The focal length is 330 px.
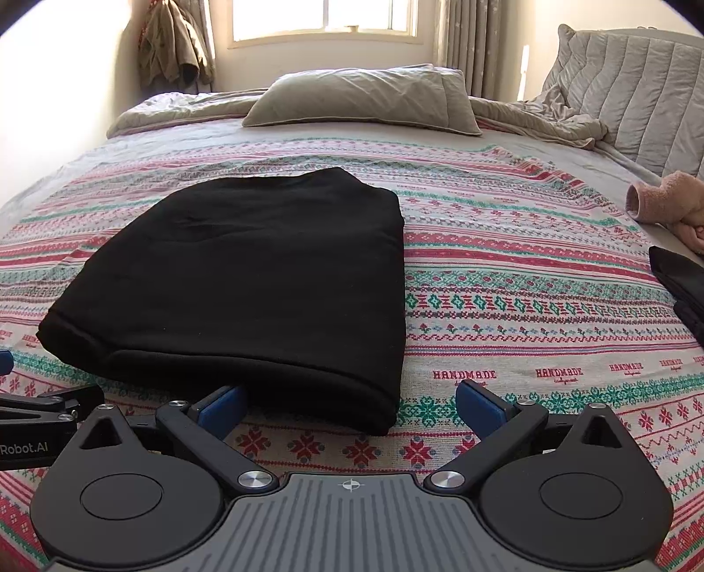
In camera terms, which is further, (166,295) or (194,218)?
(194,218)

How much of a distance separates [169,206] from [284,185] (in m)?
0.127

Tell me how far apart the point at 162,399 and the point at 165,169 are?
0.513 m

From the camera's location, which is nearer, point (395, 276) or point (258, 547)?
point (258, 547)

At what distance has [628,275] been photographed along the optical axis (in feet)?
0.900

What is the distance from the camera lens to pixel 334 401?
0.467 ft

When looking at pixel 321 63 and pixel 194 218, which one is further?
pixel 321 63

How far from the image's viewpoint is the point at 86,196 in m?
0.431

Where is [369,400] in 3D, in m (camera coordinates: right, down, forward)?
(0.007, 0.042, 0.140)

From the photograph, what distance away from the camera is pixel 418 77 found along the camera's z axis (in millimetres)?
755

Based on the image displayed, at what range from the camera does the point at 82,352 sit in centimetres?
14.6

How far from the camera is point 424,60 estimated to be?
1887mm

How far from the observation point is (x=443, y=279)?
25.7cm

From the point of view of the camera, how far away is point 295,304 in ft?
0.612

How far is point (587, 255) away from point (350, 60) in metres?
2.375

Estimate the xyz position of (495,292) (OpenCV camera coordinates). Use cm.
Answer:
(11.2, -1.0, 24.2)

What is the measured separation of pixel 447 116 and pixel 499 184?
416mm

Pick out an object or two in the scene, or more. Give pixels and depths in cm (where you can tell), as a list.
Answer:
- beige pillow (365, 99): 74.2 cm
- pants (247, 282): 20.0 cm
- rumpled duvet (550, 119)
- pink cloth (665, 198)
